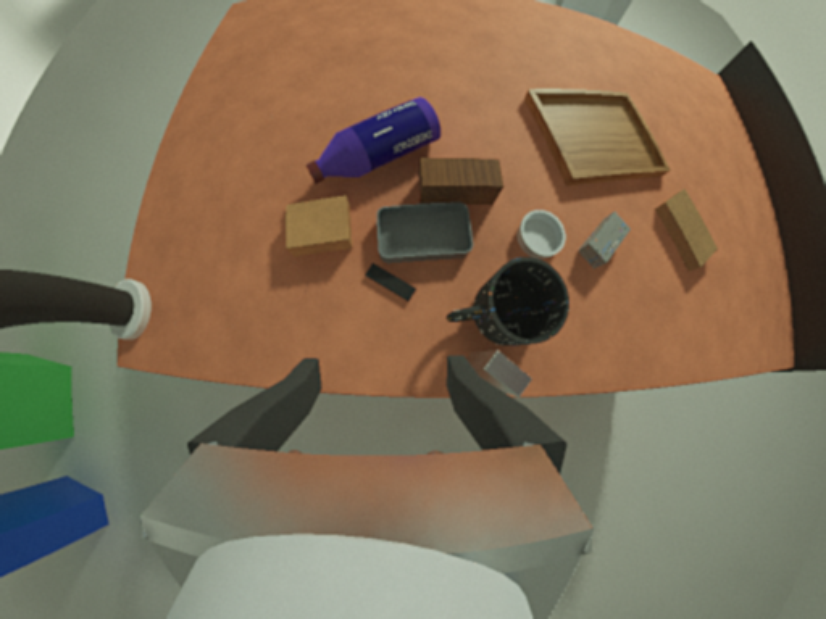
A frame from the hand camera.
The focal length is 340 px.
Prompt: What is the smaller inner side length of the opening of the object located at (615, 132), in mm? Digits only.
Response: 155

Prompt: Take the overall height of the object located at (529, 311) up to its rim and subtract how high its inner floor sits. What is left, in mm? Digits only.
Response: 74

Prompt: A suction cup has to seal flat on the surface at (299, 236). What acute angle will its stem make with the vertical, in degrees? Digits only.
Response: 1

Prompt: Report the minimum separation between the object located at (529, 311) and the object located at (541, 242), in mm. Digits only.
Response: 35

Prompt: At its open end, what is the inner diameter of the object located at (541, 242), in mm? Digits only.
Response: 56

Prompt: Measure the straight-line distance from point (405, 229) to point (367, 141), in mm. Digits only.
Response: 122

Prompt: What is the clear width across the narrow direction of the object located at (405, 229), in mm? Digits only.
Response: 63

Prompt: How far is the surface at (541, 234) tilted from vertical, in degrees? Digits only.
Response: 90

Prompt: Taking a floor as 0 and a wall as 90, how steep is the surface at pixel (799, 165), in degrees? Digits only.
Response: 90

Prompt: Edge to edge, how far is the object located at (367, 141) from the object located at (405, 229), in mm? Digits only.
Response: 53

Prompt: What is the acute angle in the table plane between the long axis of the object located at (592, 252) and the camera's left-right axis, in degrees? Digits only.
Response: 44

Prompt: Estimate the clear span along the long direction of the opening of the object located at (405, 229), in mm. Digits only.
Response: 109

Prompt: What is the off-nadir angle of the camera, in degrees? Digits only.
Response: 8

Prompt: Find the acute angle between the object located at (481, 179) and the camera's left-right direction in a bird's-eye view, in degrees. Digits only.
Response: 3

